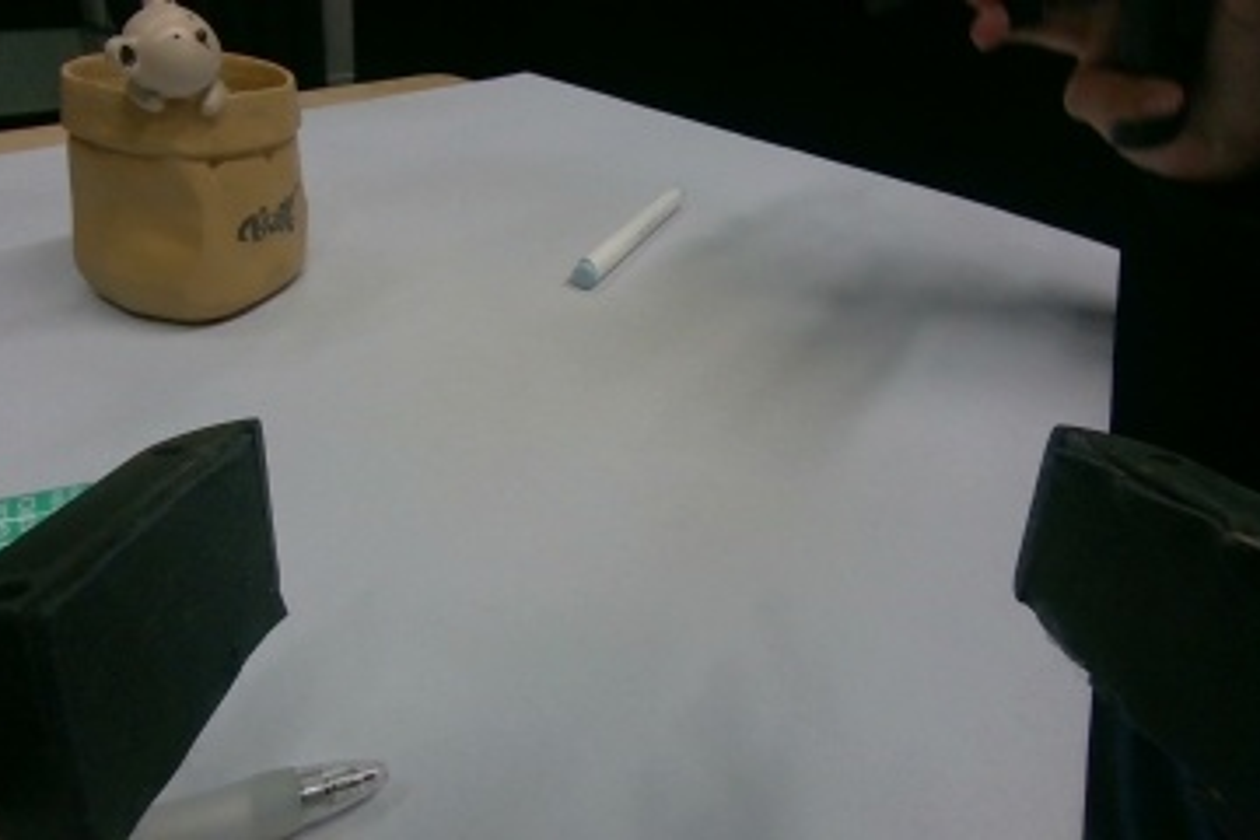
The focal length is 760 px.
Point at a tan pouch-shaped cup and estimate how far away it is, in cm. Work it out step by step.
Pixel: (183, 180)
Endpoints: (180, 103), (196, 319)
Span in the image = √((196 - 180)² + (319 - 103)²) = 217 px
True span ≈ 7.3 cm
Distance from the camera = focal length · true span / span in the image = 760 · 7.3 / 217 = 25.6 cm
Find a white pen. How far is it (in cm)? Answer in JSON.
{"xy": [267, 806], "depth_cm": 14.2}
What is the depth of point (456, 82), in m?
0.70
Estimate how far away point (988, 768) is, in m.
0.17
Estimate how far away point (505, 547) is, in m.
0.21
